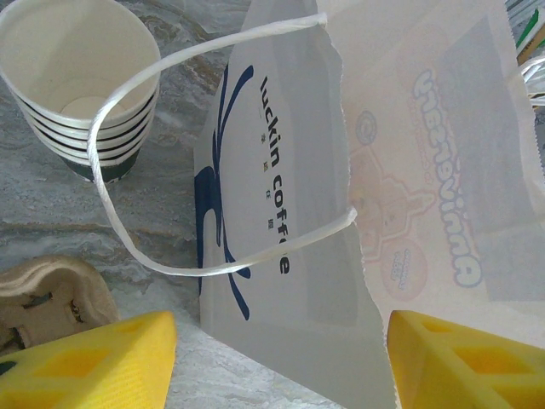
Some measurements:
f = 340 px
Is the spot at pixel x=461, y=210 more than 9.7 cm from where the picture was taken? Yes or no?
yes
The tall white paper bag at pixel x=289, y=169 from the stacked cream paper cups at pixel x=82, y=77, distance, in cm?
21.3
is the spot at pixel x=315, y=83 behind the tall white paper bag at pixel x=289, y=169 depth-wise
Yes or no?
no
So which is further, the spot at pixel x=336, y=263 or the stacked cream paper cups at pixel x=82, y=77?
stacked cream paper cups at pixel x=82, y=77
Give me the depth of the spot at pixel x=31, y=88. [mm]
224
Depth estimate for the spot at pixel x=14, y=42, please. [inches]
7.7
